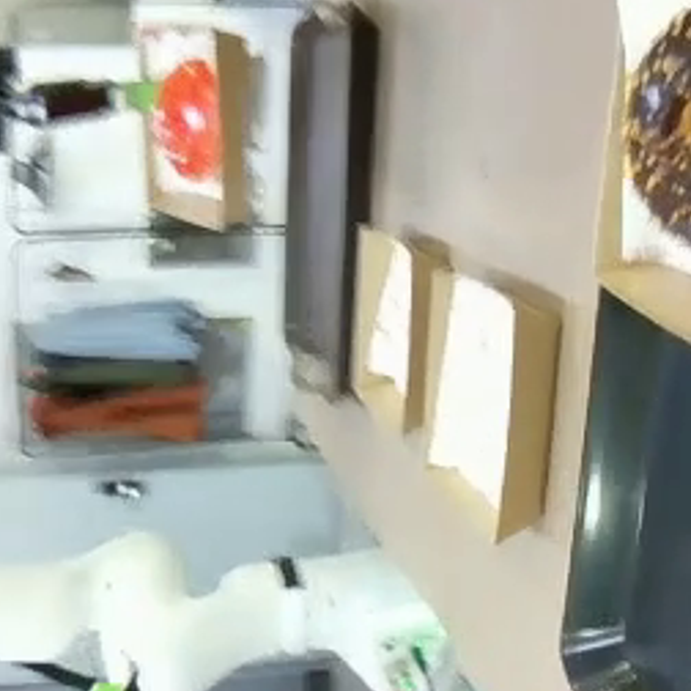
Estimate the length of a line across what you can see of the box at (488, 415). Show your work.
True span: about 15.1 cm
Endpoints: (482, 529), (497, 286)
Apparent span = sqrt((497 - 482)^2 + (529 - 286)^2) = 243 px
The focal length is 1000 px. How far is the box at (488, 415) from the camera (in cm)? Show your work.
Depth = focal length * true span / apparent span = 1000 * 15.1 / 243 = 62.1 cm
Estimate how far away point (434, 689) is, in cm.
111.2
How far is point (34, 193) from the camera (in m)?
4.041
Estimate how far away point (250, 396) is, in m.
4.545
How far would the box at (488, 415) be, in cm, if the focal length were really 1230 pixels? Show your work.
Depth = focal length * true span / apparent span = 1230 * 15.1 / 243 = 76.4 cm
